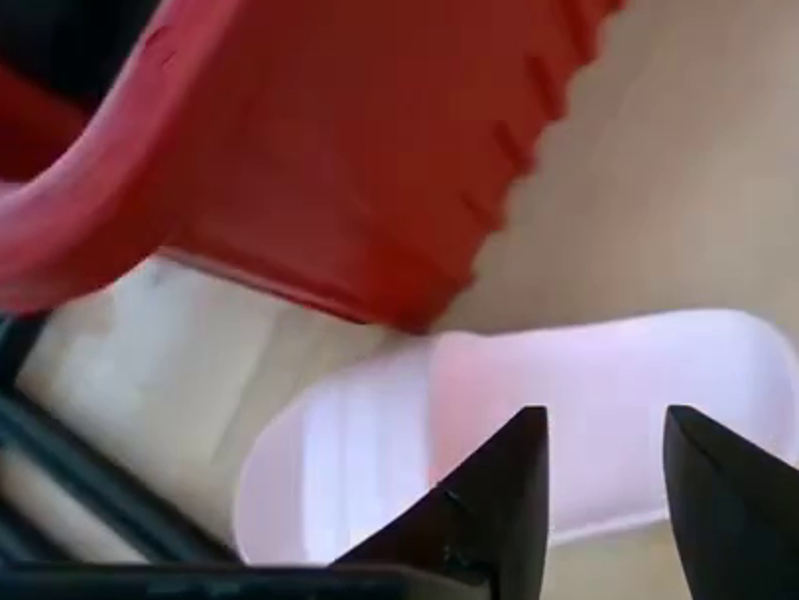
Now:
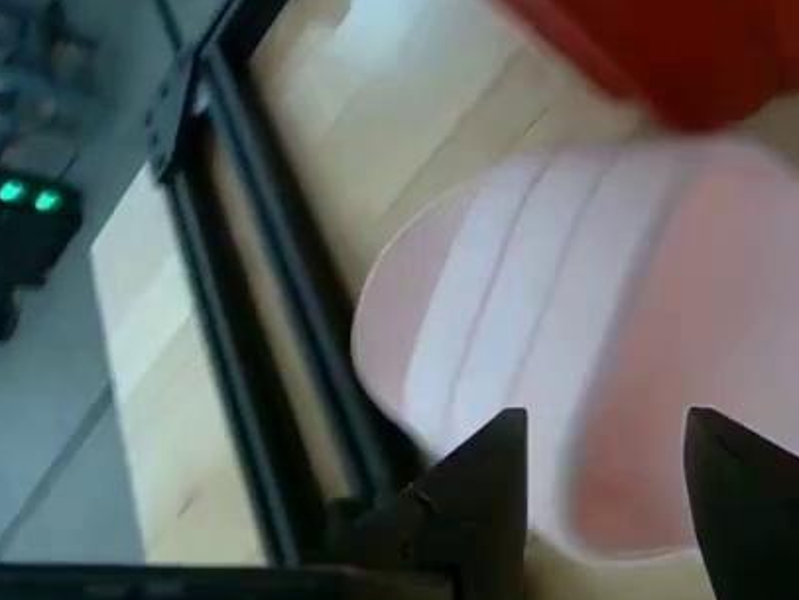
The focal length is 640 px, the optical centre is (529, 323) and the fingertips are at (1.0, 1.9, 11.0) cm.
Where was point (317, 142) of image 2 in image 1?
[125, 423]
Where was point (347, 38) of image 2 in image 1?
[125, 335]
